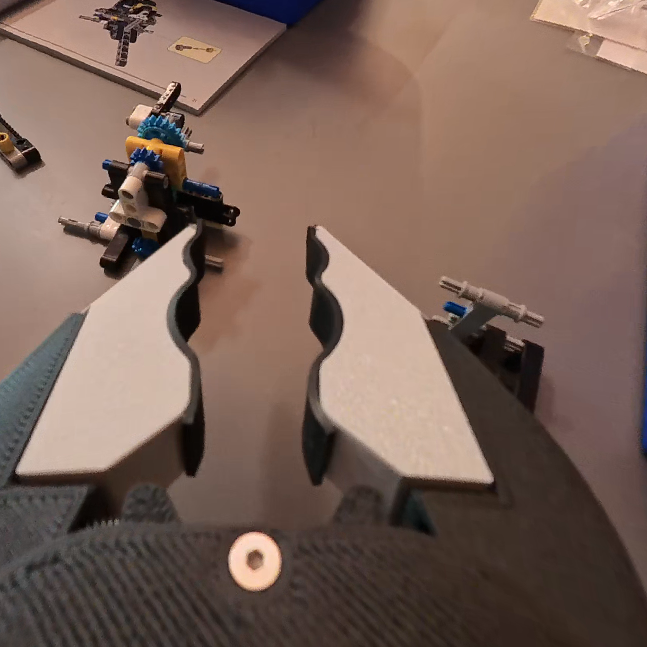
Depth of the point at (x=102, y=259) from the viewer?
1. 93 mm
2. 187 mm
2
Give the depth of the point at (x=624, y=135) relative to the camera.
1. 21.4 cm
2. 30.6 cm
2
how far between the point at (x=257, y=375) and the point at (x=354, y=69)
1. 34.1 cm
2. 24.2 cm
2
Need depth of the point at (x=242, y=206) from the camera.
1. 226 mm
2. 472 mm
1
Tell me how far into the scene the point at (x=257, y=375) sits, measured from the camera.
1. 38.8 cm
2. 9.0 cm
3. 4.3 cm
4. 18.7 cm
4
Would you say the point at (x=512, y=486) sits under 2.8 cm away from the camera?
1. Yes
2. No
2
